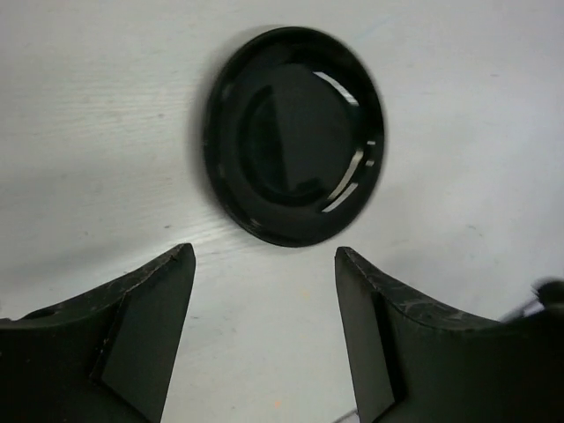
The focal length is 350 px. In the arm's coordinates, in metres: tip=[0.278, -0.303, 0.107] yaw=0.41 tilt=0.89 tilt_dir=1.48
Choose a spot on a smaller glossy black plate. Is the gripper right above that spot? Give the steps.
Smaller glossy black plate: pixel (294, 119)
Spot straight below the gripper: (197, 224)
Error right in the image ≈ 0.067 m
Error up in the image ≈ 0.070 m
Image right, in the arm's axes = (cos(yaw), sin(yaw)) = (cos(0.41), sin(0.41)) = (0.917, 0.399)
Image up, in the arm's axes = (-sin(yaw), cos(yaw)) = (-0.399, 0.917)
Move = error right × image right + error up × image up = 0.067 × (0.917, 0.399) + 0.070 × (-0.399, 0.917) = (0.034, 0.091) m
New position = tip + move = (0.278, -0.303) + (0.034, 0.091) = (0.312, -0.212) m
Distance to move = √(0.034² + 0.091²) = 0.097 m
Lined up (within 0.02 m)? 0.097 ≥ 0.02, so no
